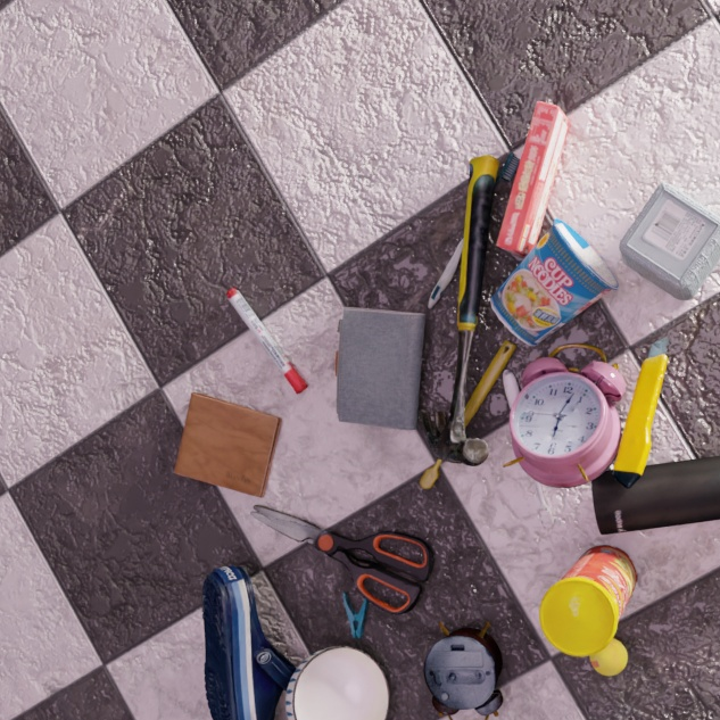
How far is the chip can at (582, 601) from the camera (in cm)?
103.4
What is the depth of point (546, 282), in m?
1.043
